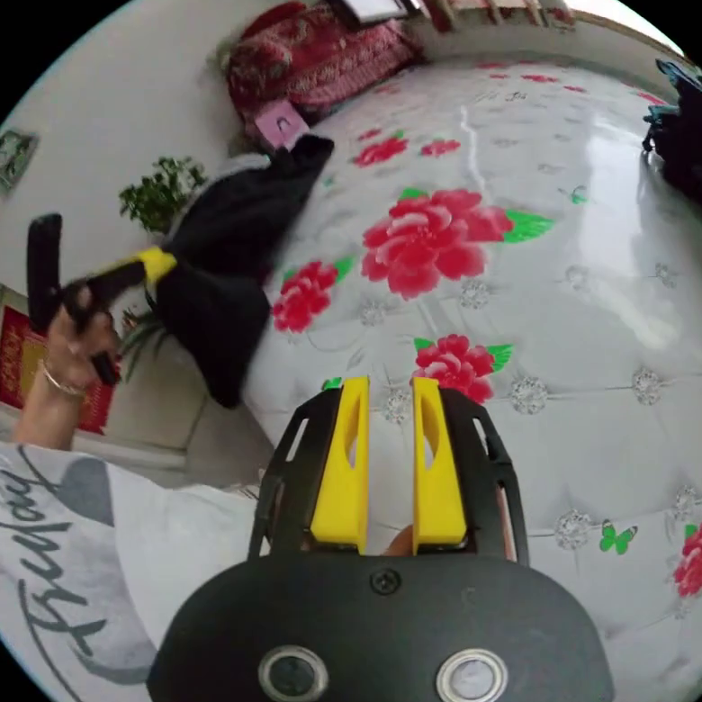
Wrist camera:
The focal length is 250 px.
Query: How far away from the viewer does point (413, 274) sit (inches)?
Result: 10.8
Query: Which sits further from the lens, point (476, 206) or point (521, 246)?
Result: point (476, 206)
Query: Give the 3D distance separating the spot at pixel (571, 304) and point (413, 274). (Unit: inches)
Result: 6.6
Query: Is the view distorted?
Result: Yes, it's a curved fisheye view.
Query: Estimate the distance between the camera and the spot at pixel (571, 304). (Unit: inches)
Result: 6.7
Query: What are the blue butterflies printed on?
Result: The butterflies are green, on the white flowered surface.
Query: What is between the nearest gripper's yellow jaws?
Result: Nothing; they're open and empty.
